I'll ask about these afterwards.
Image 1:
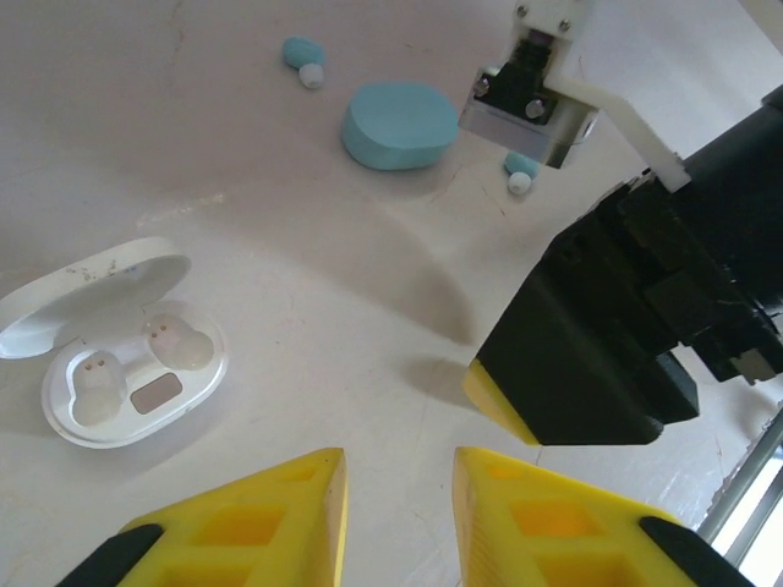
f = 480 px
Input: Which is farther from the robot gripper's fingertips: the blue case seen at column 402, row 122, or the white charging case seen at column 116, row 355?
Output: the blue case
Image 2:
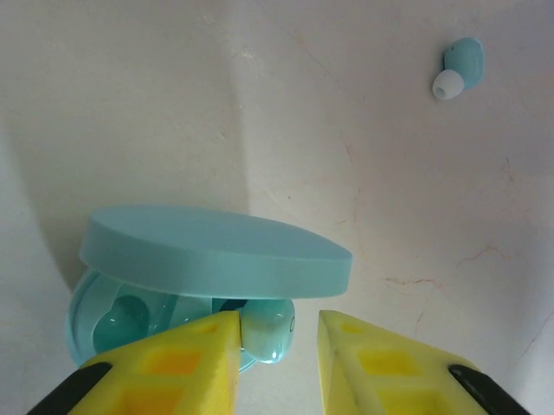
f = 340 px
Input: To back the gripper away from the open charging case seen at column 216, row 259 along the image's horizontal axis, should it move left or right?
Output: right
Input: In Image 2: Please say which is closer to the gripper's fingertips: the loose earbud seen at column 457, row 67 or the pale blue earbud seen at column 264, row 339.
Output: the pale blue earbud
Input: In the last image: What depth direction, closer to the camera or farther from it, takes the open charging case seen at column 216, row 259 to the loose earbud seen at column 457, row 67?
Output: farther
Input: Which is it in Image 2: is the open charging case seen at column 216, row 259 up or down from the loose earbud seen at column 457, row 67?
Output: down
